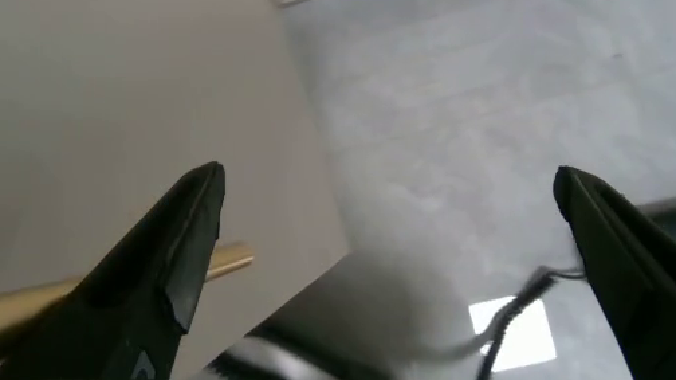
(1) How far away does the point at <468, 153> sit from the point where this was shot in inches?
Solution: 27.1
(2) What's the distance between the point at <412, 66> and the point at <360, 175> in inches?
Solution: 7.8
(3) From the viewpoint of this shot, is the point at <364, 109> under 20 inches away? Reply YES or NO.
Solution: NO
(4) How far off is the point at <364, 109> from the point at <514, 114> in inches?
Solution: 9.4
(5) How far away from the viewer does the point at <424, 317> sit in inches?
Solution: 27.7
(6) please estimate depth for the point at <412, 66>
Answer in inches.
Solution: 28.0
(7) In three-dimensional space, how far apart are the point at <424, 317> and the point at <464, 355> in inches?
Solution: 3.4
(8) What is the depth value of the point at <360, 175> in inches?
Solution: 28.0
